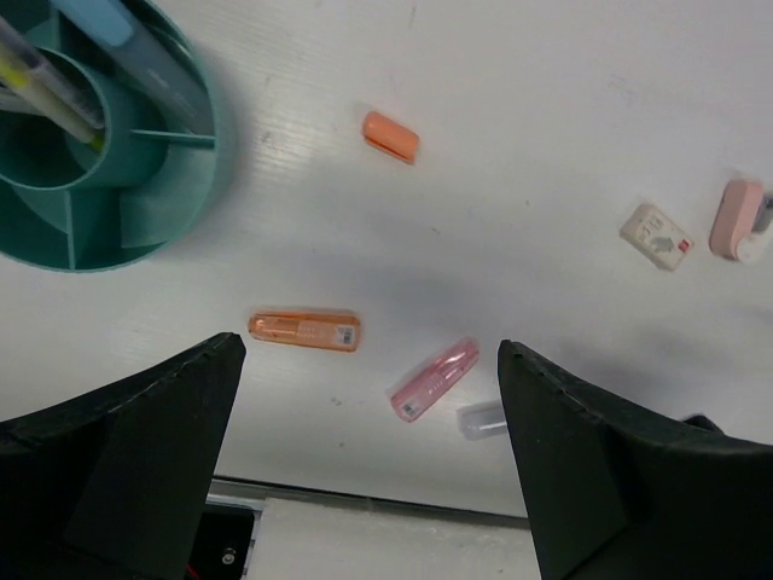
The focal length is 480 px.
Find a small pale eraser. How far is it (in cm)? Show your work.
Position in the image: (650, 232)
Opposite edges: (644, 253), (671, 221)
Span in the image = √((671 - 644)² + (253 - 221)²) = 42 px
True span ≈ 3.3 cm
Depth = focal length · true span / span in the image = 480 · 3.3 / 42 = 37.7 cm
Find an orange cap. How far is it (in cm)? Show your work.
Position in the image: (388, 135)
Opposite edges: (363, 123), (416, 149)
Span in the image = √((416 - 363)² + (149 - 123)²) = 59 px
True span ≈ 4.1 cm
Depth = focal length · true span / span in the image = 480 · 4.1 / 59 = 33.4 cm
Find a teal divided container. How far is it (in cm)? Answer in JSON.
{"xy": [81, 210], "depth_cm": 25.2}
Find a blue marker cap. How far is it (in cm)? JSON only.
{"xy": [105, 21], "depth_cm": 22.0}
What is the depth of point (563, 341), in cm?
41.2
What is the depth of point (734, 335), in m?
0.439
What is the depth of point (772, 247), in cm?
42.2
